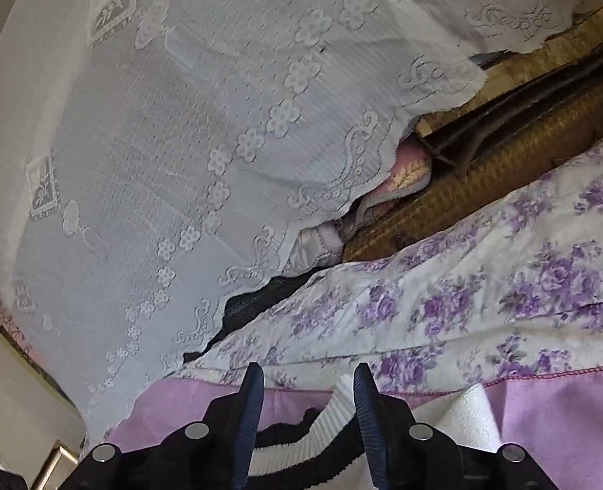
(1) Where in the image do you see a floral purple bedspread, and how far from the camera (in millimeters)? It may not be in the frame, in which case answer 'absent'.
Solution: (538,292), 156 mm
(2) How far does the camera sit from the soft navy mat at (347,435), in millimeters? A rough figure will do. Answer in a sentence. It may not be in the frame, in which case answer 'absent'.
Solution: absent
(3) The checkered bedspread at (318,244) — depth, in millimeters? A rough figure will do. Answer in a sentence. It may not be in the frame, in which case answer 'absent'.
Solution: absent
